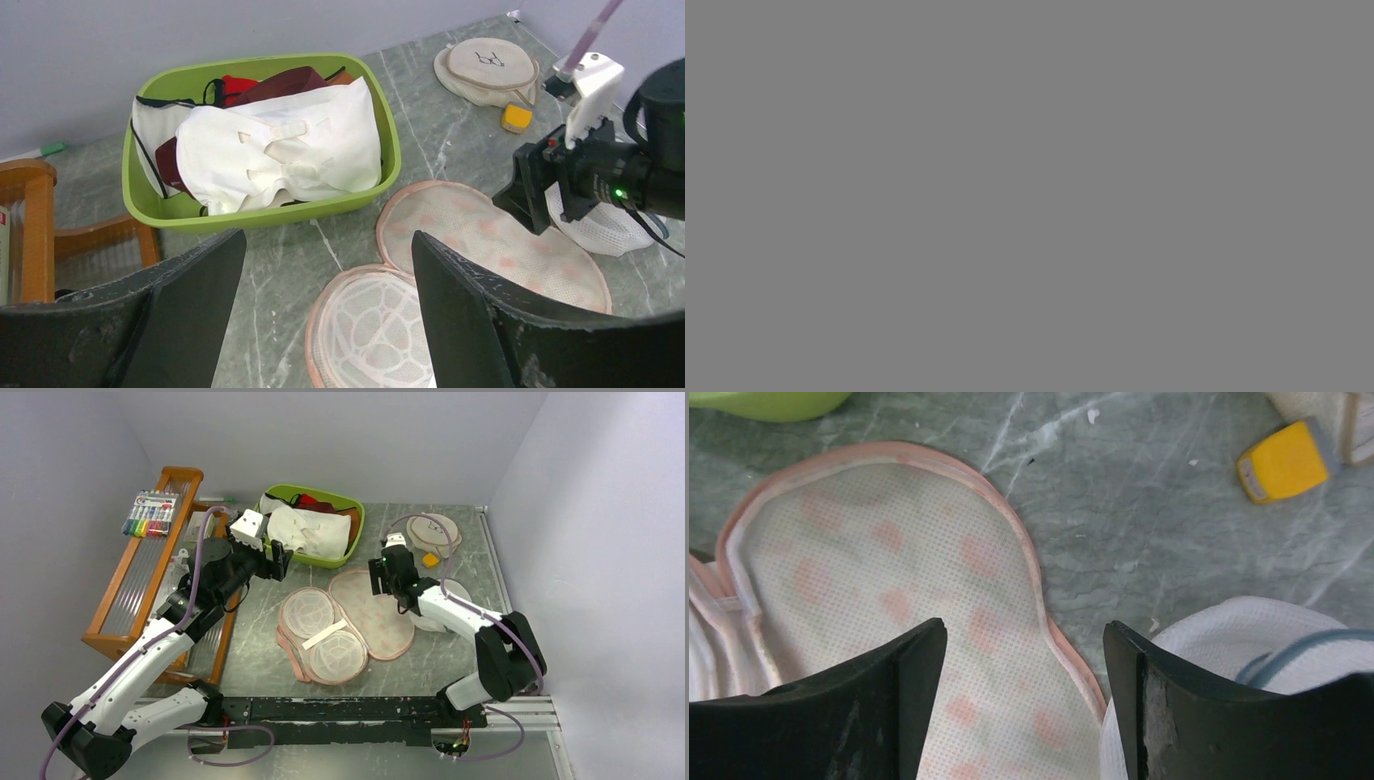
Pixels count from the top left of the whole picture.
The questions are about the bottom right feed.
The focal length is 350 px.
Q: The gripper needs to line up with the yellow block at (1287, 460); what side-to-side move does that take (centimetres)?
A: Right 16.8 centimeters
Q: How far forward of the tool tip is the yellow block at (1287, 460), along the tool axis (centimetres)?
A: 12.6 centimeters
